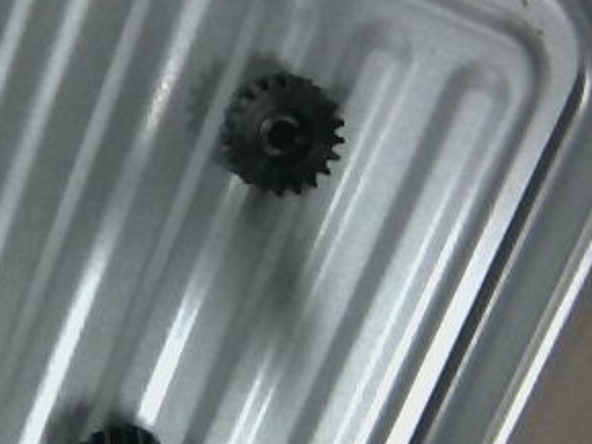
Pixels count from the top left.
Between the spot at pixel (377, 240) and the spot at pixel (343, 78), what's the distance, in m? 0.03
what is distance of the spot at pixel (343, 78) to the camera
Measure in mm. 184
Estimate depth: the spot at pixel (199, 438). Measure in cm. 19
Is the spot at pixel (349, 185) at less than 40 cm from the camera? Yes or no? yes
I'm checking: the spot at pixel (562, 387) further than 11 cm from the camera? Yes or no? yes
